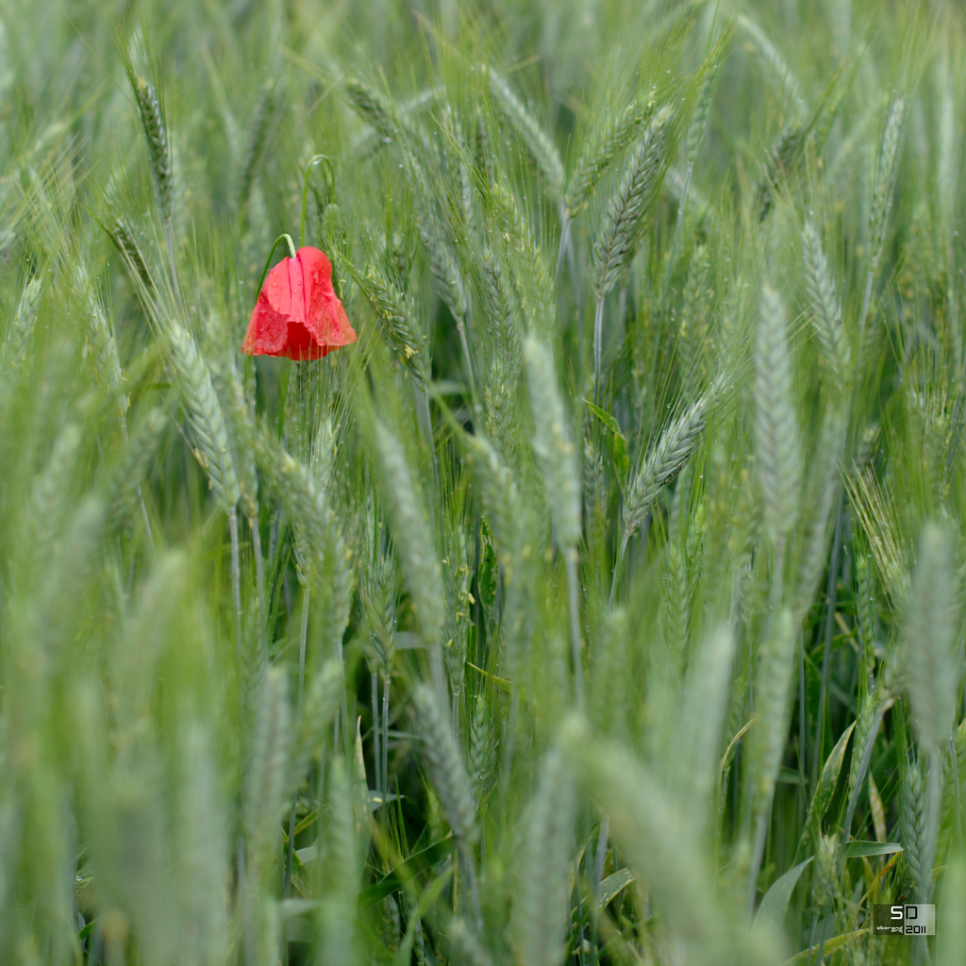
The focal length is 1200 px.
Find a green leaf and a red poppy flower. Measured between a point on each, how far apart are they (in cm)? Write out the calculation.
Green leaf: pixel (823, 794), depth ≈ 57.5 cm
Red poppy flower: pixel (298, 311), depth ≈ 55.7 cm
Offset across the image ≈ 33.9 cm
Depth offset = 57.5 - 55.7 = 1.8 cm
Total distance = √(offset across the image² + depth offset²) = √(33.9² + 1.8²) = 33.9 cm
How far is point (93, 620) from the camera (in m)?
0.491
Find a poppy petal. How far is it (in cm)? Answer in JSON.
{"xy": [324, 302], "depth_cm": 56.9}
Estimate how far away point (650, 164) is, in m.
0.608
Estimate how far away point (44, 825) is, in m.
0.416
